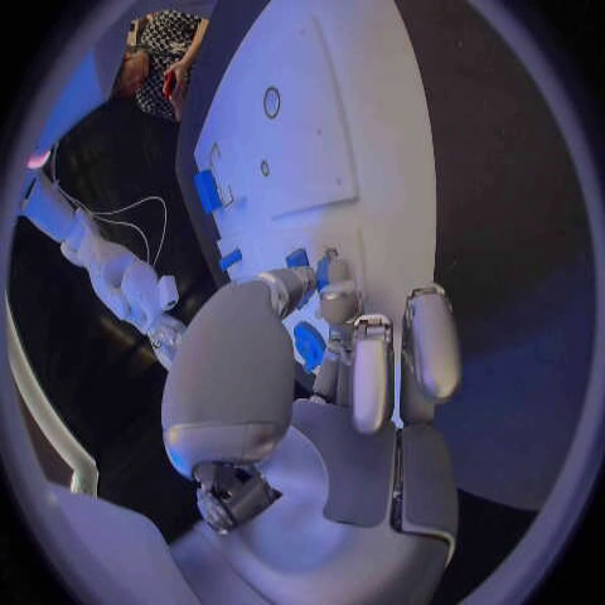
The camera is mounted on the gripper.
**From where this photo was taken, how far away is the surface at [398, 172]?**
approx. 8.0cm

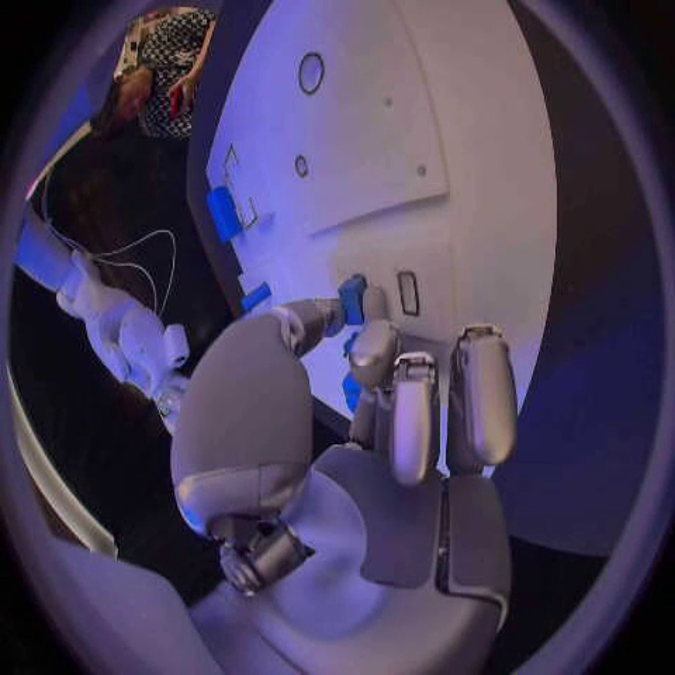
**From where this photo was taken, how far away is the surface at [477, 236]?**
approx. 7.2cm

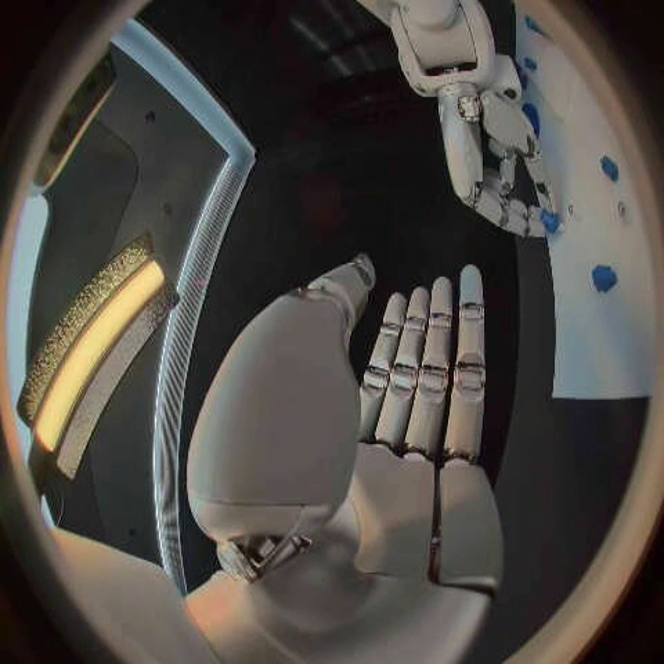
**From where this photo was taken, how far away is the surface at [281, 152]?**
approx. 115.7cm

